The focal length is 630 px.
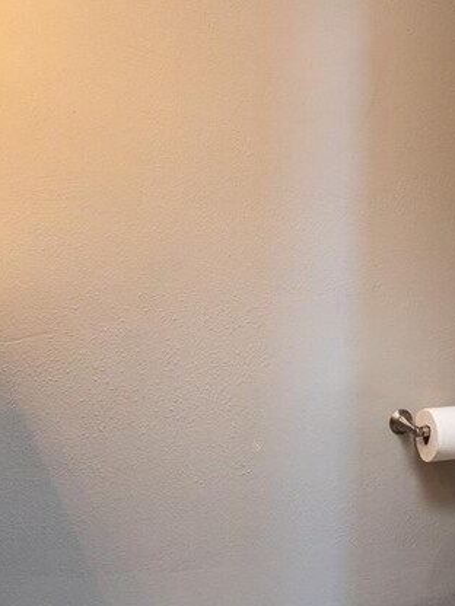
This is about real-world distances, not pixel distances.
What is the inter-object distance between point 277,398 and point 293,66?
2.41 feet

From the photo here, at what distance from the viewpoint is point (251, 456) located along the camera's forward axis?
1420 mm

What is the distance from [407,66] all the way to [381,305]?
57 cm

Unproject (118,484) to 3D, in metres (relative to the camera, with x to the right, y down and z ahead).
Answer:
(-0.22, 0.37, 1.36)

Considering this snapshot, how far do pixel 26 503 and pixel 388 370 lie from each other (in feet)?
2.67

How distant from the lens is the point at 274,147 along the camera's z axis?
1360 millimetres

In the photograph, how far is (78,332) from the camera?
1.32 meters

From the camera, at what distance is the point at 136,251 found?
132 centimetres

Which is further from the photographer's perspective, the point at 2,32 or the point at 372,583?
the point at 372,583

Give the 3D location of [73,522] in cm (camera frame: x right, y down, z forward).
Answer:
(-30, 44, 135)

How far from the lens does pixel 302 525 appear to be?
146 cm

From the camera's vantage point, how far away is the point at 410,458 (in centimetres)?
151

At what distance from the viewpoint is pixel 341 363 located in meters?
1.44

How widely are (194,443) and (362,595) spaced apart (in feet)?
1.84

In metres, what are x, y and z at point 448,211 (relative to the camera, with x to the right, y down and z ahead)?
(0.54, -0.22, 1.47)

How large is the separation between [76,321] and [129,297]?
0.11 meters

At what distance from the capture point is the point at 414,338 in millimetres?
1479

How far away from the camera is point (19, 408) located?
1316 mm

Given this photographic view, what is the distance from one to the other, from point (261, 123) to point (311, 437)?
0.71 m
